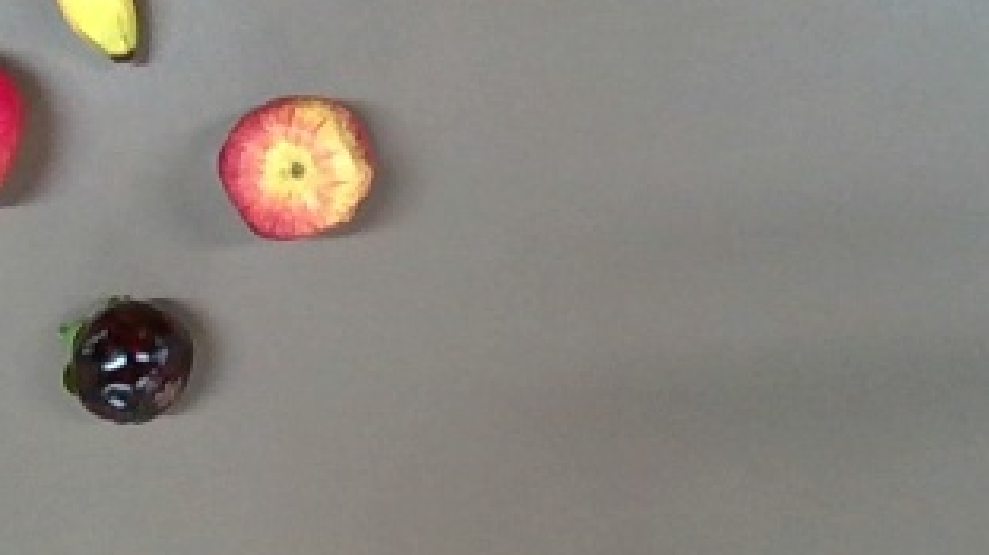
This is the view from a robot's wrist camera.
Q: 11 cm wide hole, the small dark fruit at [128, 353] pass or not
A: Yes.
